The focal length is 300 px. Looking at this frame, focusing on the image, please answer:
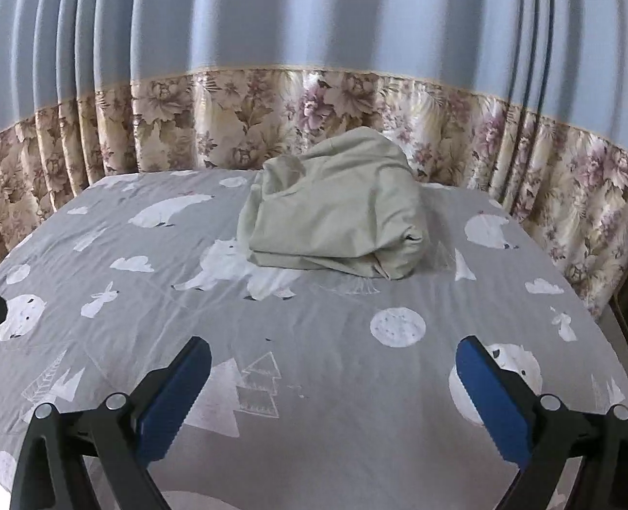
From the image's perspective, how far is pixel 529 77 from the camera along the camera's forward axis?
19.81 inches

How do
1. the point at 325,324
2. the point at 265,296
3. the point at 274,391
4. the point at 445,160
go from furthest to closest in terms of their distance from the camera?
the point at 445,160
the point at 265,296
the point at 325,324
the point at 274,391

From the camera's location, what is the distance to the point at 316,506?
0.152 meters

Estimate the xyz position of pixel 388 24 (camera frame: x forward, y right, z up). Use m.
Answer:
(0.540, 0.167, 0.548)

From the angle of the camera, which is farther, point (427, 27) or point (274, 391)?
point (427, 27)

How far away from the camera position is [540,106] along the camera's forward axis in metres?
0.544

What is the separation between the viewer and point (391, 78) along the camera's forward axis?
620 mm

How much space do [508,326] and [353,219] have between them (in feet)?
0.740

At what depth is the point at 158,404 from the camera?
70mm

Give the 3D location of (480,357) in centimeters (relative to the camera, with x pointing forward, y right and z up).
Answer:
(8.8, 5.7, -3.6)

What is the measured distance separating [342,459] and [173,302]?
0.793 feet

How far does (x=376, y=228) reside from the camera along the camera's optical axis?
34.2cm

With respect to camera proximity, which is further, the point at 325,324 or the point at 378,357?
the point at 325,324

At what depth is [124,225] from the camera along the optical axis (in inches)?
17.74

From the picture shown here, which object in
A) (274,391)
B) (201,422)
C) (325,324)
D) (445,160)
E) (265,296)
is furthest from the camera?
(445,160)

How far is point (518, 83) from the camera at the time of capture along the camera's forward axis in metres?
0.509

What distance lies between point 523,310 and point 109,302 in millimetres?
515

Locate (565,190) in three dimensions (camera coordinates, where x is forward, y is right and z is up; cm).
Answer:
(62.8, 72.4, 19.0)

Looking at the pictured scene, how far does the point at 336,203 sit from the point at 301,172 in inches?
4.62

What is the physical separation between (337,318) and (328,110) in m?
0.527

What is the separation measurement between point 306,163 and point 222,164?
0.316 metres

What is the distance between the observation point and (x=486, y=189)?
68.8 centimetres
